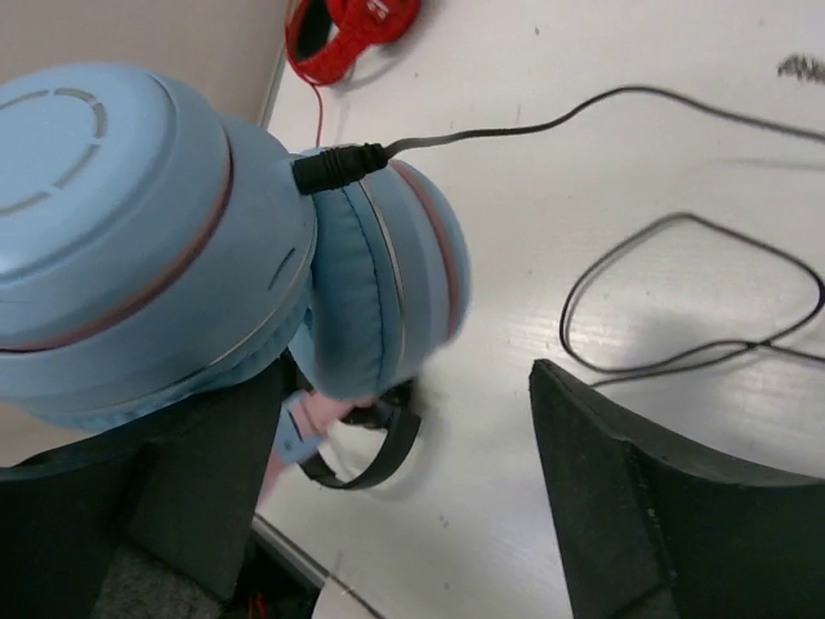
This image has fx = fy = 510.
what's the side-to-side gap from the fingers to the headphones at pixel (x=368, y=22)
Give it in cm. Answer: 4.6 left
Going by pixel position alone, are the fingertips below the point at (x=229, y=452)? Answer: no
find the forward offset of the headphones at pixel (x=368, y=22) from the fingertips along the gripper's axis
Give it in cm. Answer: 39.4
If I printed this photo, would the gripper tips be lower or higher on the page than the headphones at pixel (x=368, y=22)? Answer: lower
